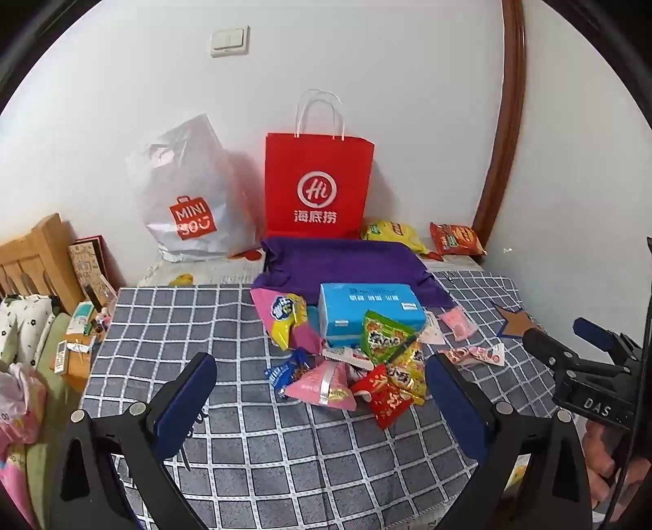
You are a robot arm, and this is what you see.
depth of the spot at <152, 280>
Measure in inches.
23.7 in
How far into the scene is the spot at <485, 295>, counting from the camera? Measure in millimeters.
454 mm
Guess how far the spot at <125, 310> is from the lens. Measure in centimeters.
43.9 cm
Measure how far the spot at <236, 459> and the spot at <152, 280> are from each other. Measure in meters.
0.578 m
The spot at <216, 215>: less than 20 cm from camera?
no
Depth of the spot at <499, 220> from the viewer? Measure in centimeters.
65.6 cm
